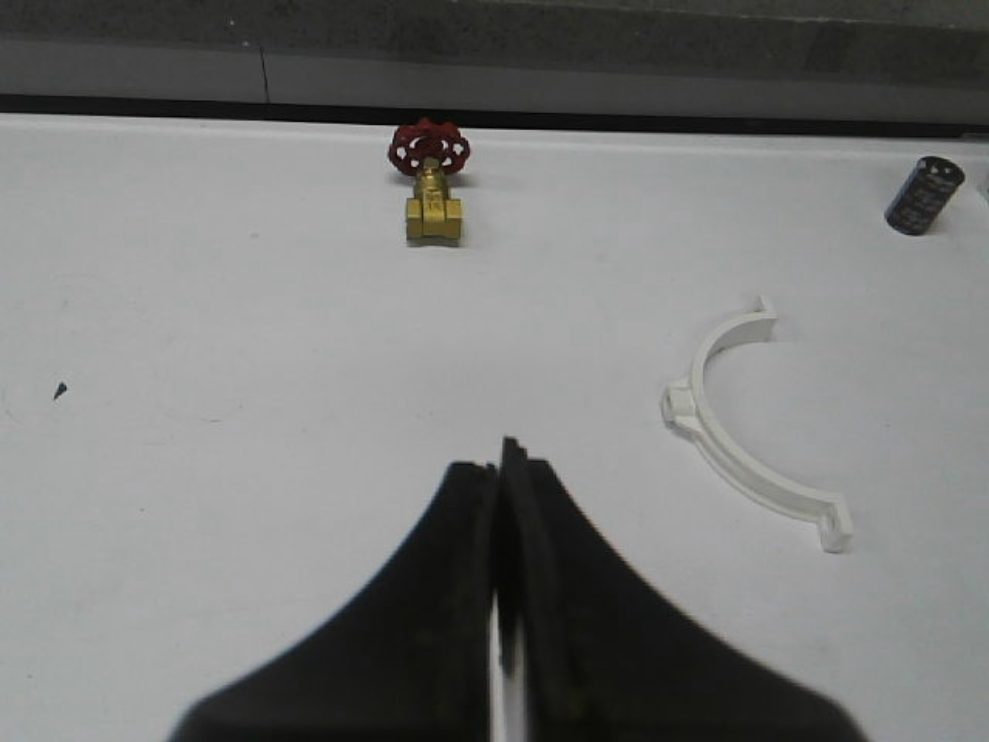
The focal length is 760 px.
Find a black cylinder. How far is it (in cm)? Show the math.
Location: (935, 178)
Opposite edges: (906, 182), (942, 209)
Size in the image = sqrt((942 - 906)^2 + (209 - 182)^2) = 45 px
Actual size ≈ 2.8 cm
Depth = focal length * actual size / size in the image = 760 * 2.8 / 45 = 47.3 cm
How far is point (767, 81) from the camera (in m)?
0.55
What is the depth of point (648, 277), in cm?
46.7
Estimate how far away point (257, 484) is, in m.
0.35
